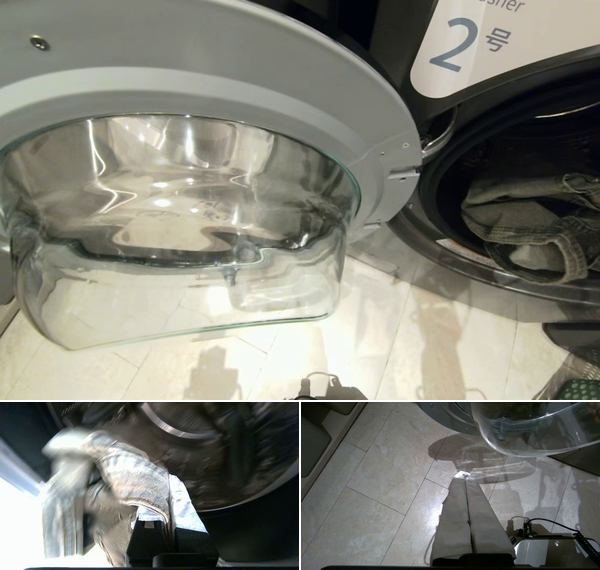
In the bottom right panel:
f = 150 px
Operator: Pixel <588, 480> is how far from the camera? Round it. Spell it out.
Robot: seventy-eight centimetres
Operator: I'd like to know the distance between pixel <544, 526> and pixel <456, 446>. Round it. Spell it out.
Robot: sixty centimetres
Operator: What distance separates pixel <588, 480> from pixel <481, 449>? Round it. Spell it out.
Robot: fifty-eight centimetres
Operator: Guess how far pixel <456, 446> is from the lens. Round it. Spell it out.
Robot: eighty-four centimetres
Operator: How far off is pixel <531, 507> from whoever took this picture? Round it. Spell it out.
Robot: seventy-six centimetres
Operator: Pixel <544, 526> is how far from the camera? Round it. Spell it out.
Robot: seventy-four centimetres
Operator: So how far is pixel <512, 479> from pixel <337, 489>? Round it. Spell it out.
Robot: ninety-one centimetres
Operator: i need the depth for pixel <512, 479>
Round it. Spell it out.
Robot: seventy-eight centimetres
